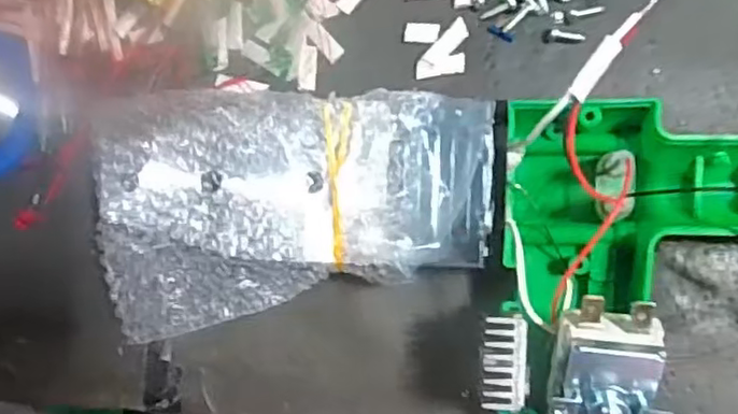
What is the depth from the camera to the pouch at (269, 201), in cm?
25.5
